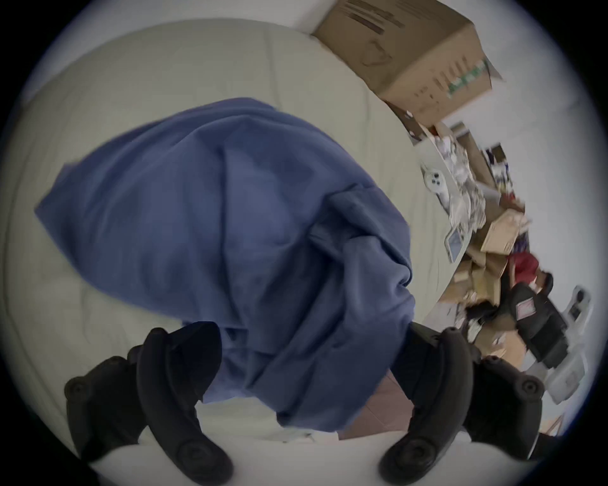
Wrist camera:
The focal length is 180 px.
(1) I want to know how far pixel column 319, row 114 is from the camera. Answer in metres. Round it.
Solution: It's about 0.23 metres away.
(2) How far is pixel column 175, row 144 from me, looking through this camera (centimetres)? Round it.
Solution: The depth is 11 centimetres.
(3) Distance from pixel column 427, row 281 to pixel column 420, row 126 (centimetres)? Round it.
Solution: Roughly 75 centimetres in a straight line.
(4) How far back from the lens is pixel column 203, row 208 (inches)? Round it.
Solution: About 5 inches.
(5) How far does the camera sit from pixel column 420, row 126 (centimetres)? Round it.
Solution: About 60 centimetres.
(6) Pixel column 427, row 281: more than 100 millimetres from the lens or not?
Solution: yes
